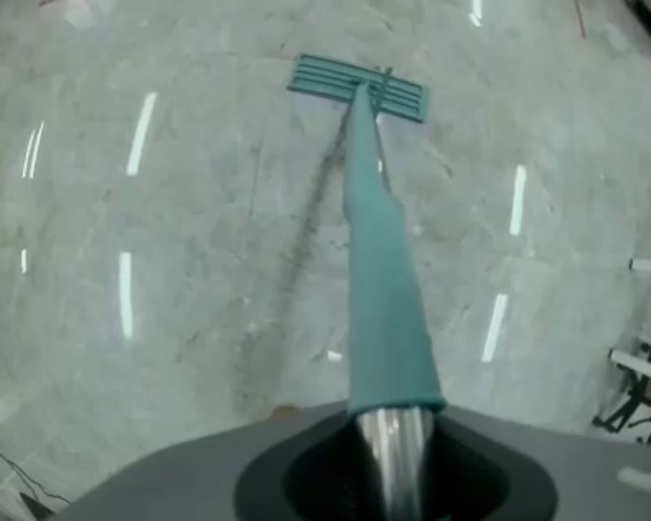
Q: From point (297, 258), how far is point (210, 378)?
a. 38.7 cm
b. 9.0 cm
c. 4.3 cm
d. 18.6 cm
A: a
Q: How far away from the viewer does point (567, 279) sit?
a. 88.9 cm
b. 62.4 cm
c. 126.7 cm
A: b
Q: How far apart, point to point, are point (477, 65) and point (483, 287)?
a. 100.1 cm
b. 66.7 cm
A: b
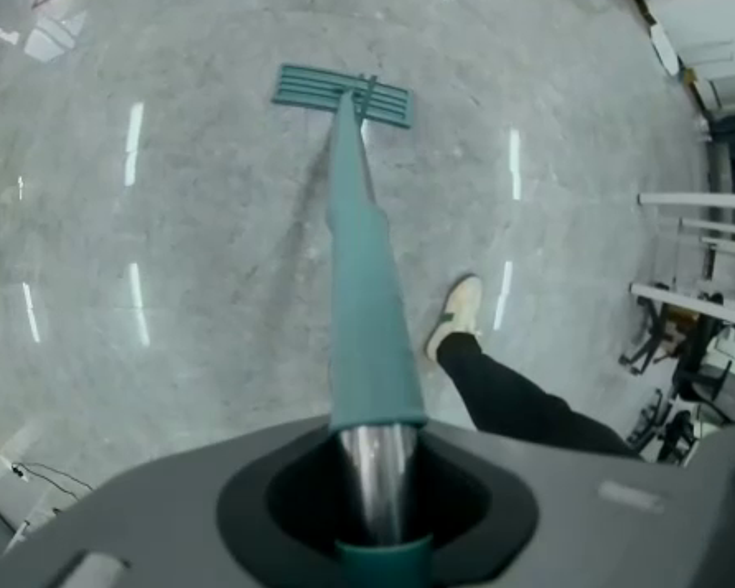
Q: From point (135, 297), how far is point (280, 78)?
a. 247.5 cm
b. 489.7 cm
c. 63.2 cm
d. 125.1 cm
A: c
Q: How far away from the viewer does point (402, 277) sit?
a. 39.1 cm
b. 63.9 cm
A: b
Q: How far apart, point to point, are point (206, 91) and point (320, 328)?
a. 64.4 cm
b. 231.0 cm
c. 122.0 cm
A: a
